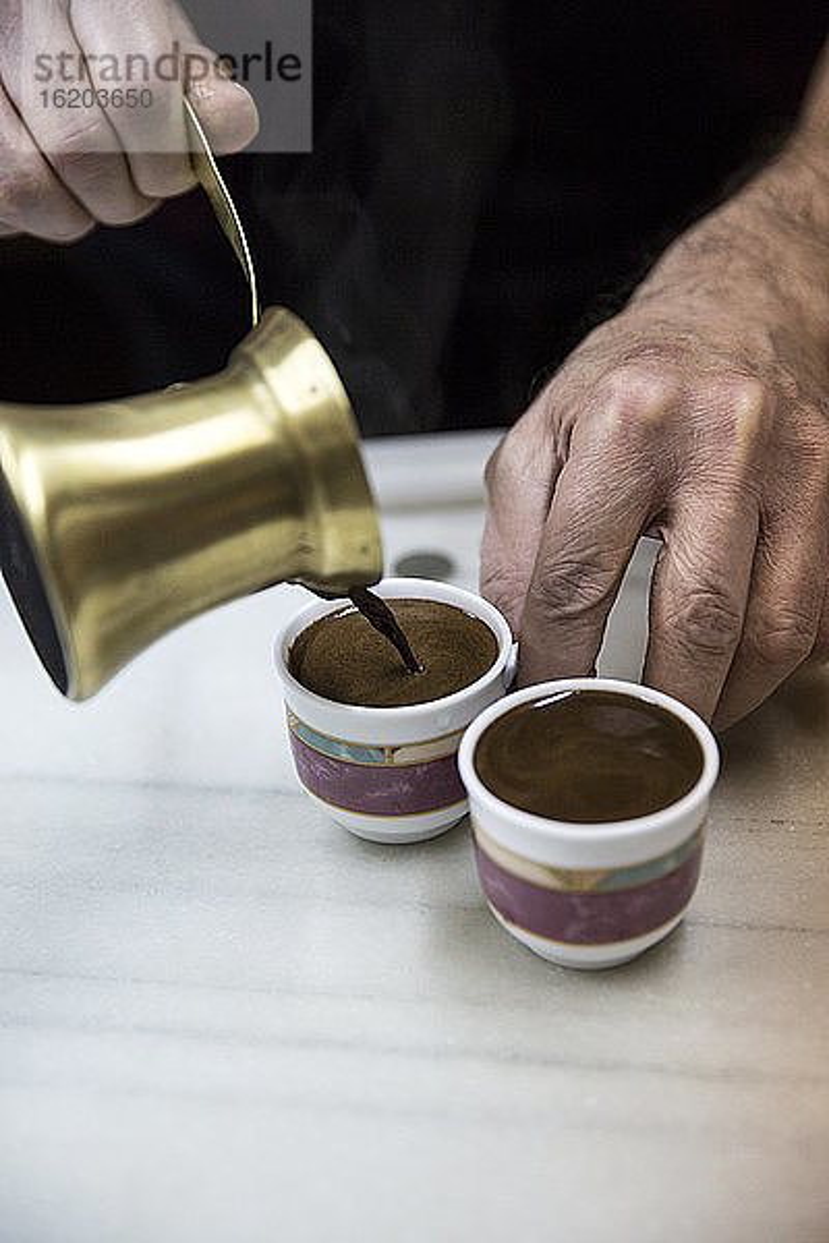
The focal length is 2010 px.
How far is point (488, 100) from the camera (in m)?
0.719
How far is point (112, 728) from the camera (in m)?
0.607
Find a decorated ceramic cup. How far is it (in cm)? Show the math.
Position in the image: (589, 860)
Edges: (573, 966), (612, 680)
Size in the image = sqrt((612 - 573)^2 + (966 - 680)^2) = 289 px
Actual size: about 6.9 cm
Distance from the camera = focal length * actual size / size in the image = 2010 * 6.9 / 289 = 48.0 cm
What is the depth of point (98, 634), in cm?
46.0
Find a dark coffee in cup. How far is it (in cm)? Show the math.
Position in the image: (589, 757)
Edges: (475, 755), (701, 759)
Size in the image = sqrt((701 - 475)^2 + (759 - 755)^2) = 226 px
Actual size: about 5.6 cm
Distance from the camera = focal length * actual size / size in the image = 2010 * 5.6 / 226 = 49.8 cm
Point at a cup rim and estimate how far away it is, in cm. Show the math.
Position in the image: (604, 825)
Edges: (459, 765), (718, 765)
Size in the image = 718 - 459 = 259 px
Actual size: about 6.1 cm
Distance from the camera = focal length * actual size / size in the image = 2010 * 6.1 / 259 = 47.3 cm
